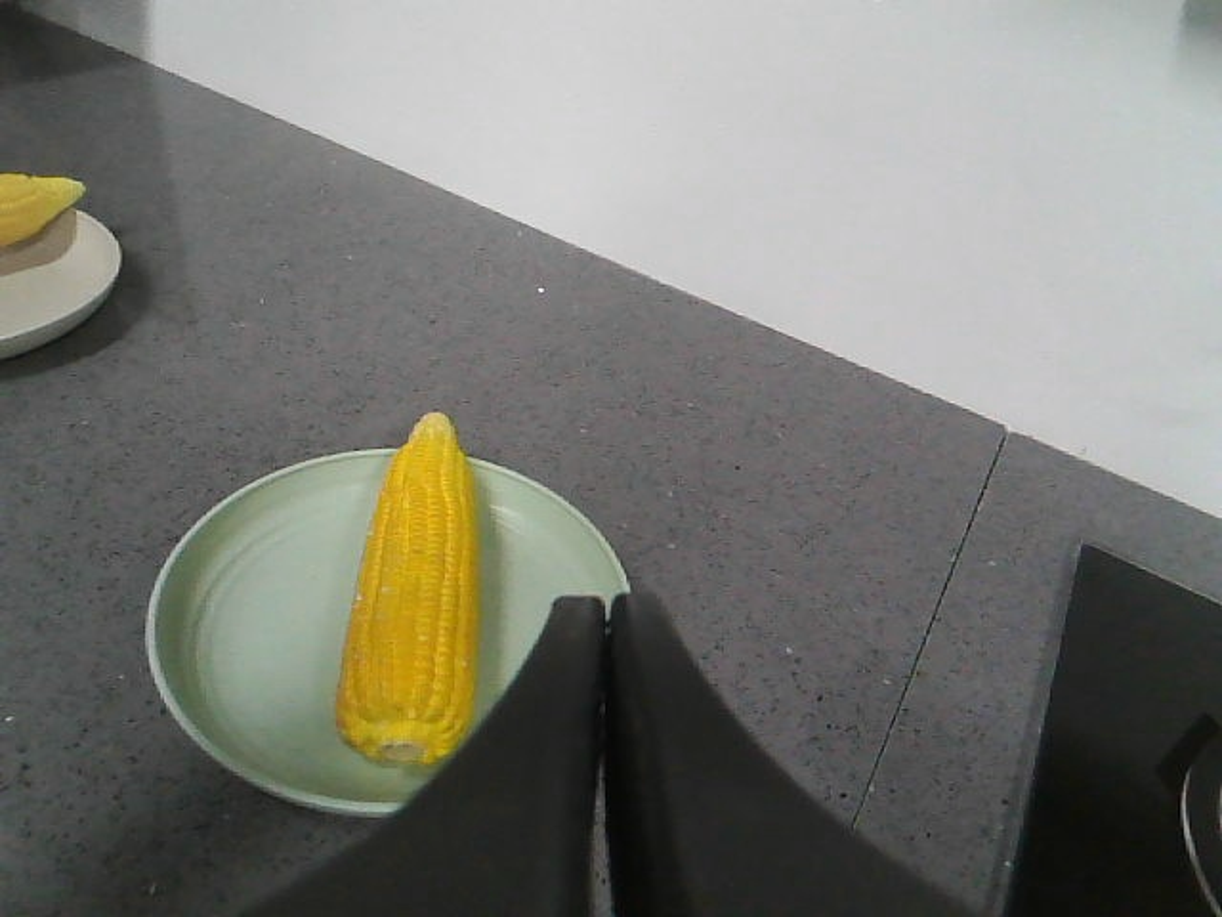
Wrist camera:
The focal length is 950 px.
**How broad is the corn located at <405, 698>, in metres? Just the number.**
0.047

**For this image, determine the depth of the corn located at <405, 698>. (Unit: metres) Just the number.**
0.337

